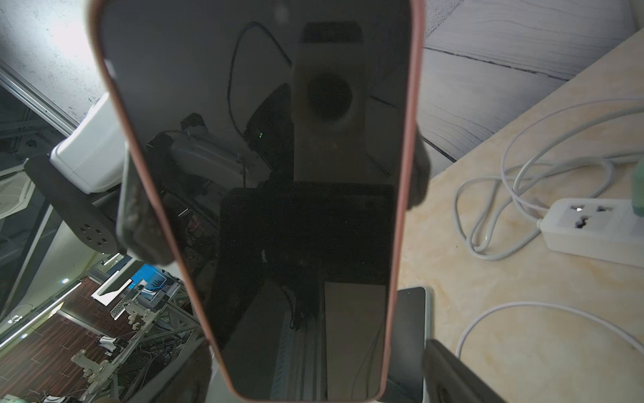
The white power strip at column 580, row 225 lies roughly 11.4 inches from the fingertips.
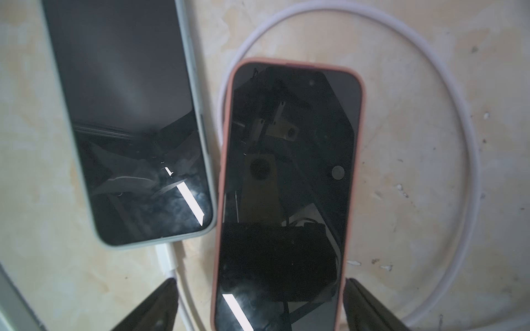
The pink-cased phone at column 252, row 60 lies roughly 4.3 inches from the fingertips.
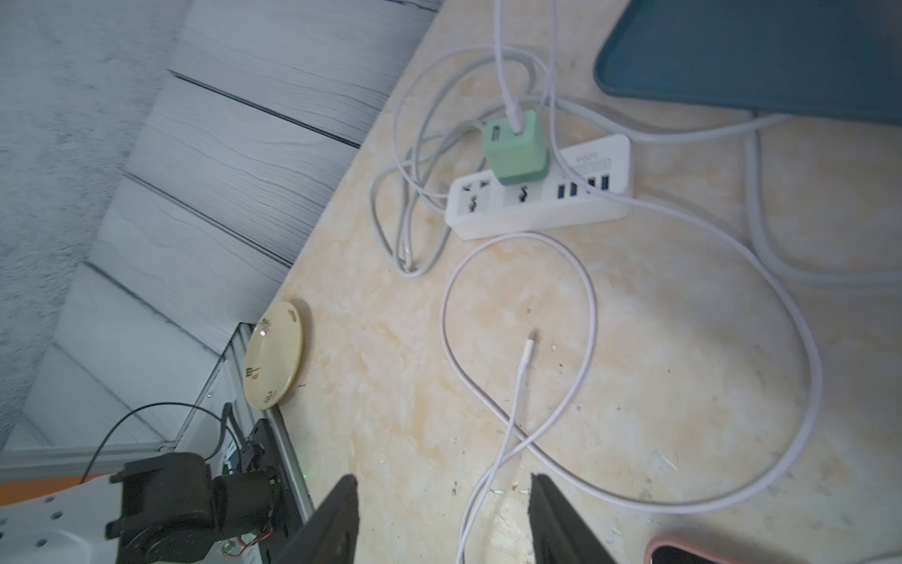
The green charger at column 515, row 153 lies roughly 8.2 inches from the fingertips.
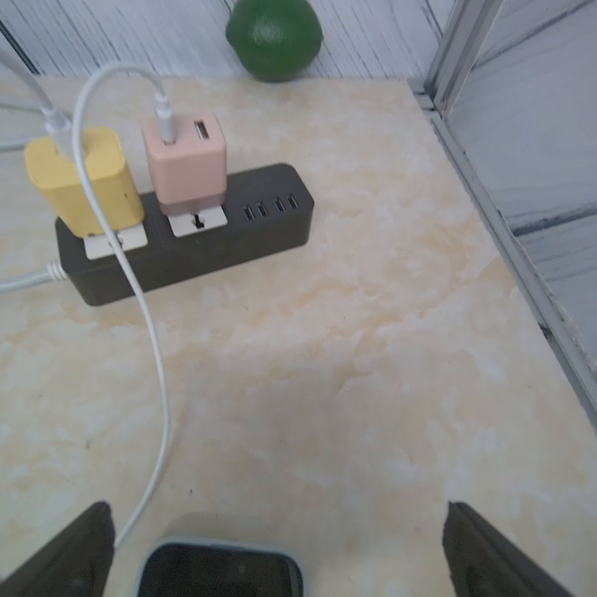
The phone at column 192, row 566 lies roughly 3.2 inches from the fingertips.
